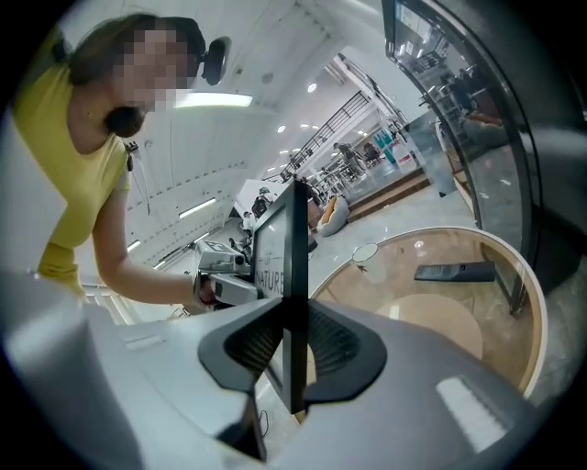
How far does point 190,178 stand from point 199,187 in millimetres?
619

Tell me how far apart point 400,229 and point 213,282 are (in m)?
1.552

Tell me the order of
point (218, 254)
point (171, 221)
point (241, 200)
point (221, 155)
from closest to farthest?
point (218, 254)
point (221, 155)
point (171, 221)
point (241, 200)

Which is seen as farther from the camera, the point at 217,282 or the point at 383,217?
the point at 383,217

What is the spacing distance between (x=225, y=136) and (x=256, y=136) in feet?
3.045

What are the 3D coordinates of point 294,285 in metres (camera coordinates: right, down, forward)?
(-0.001, 0.043, 0.103)

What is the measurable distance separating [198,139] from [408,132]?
309.1cm

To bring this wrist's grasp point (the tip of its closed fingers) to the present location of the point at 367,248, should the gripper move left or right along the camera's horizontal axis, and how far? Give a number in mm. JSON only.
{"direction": "right", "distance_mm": 198}

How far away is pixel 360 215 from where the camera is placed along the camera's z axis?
215.4 centimetres

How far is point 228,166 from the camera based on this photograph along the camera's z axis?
11.378 ft

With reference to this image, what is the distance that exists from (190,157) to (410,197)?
379.8cm

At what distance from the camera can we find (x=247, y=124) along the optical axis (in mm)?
2453

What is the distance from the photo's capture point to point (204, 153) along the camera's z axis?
7.789 feet

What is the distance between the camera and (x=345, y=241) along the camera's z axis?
190.5 centimetres

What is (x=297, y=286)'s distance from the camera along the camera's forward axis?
10.4cm

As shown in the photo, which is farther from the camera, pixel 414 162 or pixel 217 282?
pixel 414 162

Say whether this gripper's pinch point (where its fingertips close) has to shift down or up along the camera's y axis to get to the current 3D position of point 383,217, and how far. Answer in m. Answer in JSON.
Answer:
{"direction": "up", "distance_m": 0.238}

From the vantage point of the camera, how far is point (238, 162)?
3632mm

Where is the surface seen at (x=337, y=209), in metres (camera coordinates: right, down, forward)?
(0.702, -0.369, 2.327)

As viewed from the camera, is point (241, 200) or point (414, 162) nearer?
point (414, 162)

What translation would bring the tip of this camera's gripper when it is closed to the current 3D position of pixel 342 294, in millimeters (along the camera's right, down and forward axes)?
(198, 208, 423)

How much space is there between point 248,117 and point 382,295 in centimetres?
342.8

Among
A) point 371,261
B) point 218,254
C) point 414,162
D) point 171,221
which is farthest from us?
point 171,221

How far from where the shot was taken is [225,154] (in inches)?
114.28

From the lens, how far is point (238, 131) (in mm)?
2494

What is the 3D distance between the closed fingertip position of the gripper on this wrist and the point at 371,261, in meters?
0.274

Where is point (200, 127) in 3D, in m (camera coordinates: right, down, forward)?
(-1.624, -1.760, 1.737)
